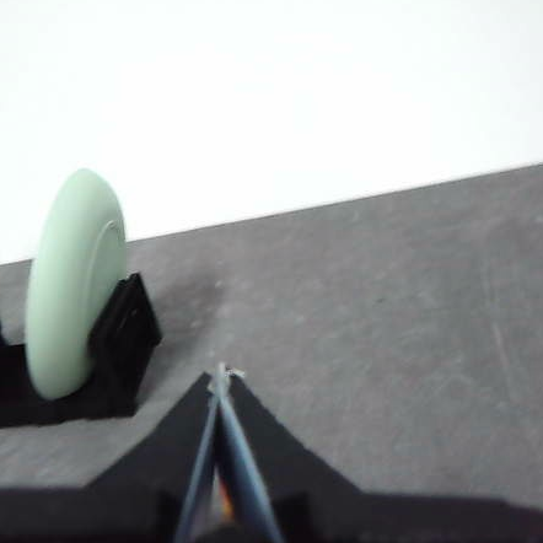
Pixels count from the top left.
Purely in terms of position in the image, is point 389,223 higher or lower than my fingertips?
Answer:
higher
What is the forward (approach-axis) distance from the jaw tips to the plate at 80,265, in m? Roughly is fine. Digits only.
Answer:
0.27
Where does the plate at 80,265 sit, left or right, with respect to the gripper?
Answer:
left
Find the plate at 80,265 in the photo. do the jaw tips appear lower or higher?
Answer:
lower
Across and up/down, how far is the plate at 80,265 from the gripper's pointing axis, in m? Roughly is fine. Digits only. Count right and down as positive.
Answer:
[-0.11, 0.07]
